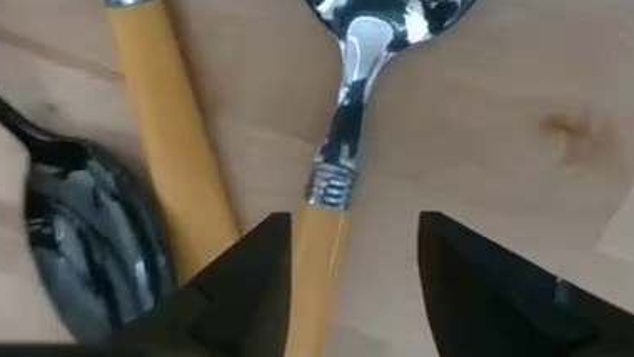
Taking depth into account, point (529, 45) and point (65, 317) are 13.2 centimetres apart.
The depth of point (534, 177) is 13.5 centimetres.
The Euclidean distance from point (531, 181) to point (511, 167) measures 0.6 centimetres.
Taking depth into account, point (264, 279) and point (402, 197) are 7.2 centimetres apart.
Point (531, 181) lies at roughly 13.6 centimetres from the camera.
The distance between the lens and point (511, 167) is 13.5 centimetres.
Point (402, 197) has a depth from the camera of 14.1 centimetres.
